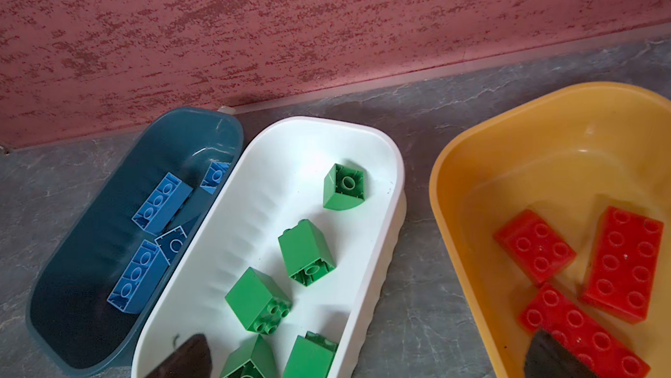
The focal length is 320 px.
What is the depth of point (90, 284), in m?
0.355
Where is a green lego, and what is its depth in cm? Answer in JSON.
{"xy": [306, 371], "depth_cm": 22.9}
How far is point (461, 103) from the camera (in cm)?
33.7
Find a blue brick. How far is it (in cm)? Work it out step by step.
Location: (165, 200)
Edges: (143, 229), (180, 180)
Size in the image = sqrt((180 - 143)**2 + (229 - 180)**2) = 61 px
Actual size ~ 6.8 cm
Depth = focal length * actual size / size in the image = 320 * 6.8 / 61 = 35.7 cm
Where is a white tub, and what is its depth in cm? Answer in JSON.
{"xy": [271, 193], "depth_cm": 33.9}
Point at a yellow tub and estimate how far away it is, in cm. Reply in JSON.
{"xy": [600, 145], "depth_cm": 25.7}
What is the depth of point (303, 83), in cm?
44.2
